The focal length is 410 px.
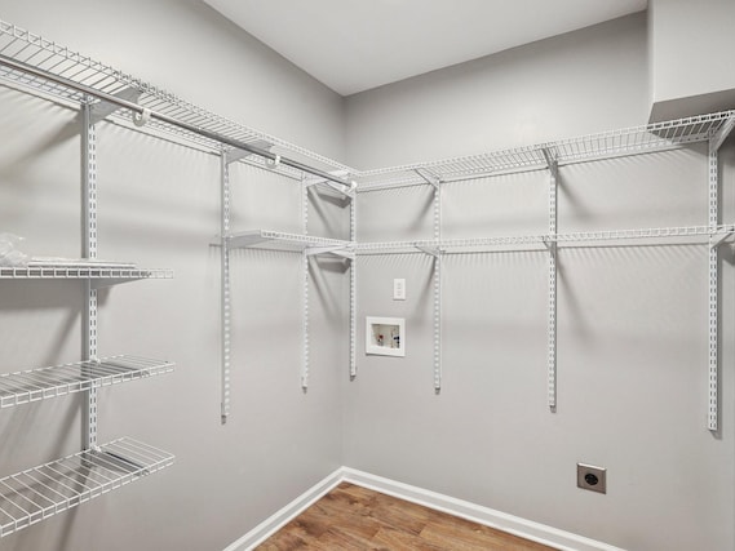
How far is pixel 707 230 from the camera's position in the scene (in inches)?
59.7

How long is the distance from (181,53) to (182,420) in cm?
148

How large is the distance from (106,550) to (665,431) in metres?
2.23

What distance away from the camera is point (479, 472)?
2.16 m

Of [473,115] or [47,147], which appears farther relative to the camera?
[473,115]

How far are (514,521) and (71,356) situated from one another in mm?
2093

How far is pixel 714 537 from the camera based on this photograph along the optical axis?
5.50 ft

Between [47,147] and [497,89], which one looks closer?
[47,147]

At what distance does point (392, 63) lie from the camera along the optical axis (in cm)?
223

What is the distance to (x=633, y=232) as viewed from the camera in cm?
159

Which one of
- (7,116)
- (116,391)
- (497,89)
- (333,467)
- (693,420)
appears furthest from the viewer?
(333,467)

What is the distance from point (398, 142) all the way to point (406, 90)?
299 mm

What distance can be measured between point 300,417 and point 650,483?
5.54ft

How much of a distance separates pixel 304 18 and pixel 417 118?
0.81 meters

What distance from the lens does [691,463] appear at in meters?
1.71

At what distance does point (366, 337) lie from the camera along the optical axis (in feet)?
8.30

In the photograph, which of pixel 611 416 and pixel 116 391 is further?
pixel 611 416

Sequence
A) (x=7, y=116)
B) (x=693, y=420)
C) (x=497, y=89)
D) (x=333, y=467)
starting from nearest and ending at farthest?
(x=7, y=116) → (x=693, y=420) → (x=497, y=89) → (x=333, y=467)

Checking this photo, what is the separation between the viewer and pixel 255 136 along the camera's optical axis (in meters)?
1.76

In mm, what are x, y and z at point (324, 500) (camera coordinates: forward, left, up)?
(2335, 244, -1286)

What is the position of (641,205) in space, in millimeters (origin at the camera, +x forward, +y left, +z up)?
(1799, -1212, 309)

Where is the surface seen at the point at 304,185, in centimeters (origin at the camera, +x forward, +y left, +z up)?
(226, 35, 50)

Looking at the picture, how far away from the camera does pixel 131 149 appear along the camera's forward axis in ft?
4.85
